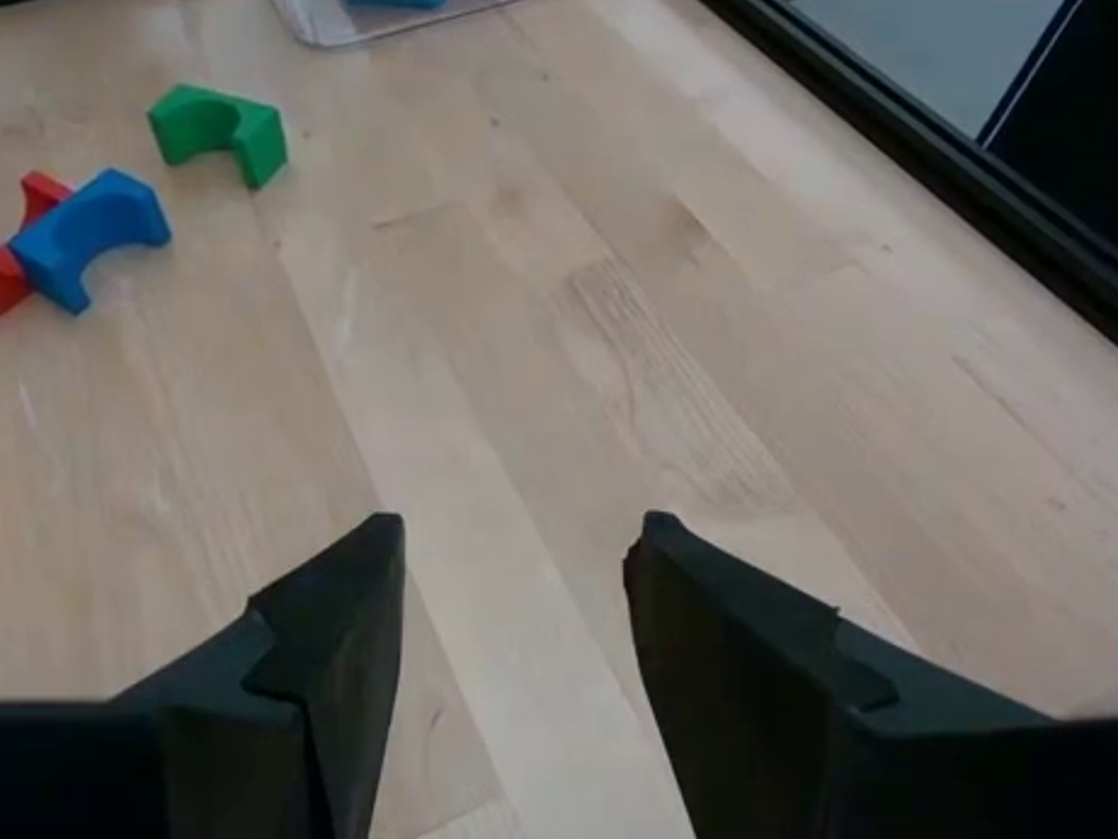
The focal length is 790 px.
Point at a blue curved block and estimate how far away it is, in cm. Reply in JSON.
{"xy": [110, 219], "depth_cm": 35.9}
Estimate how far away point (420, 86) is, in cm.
44.3
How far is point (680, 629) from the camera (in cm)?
8.7
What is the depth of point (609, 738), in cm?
23.6
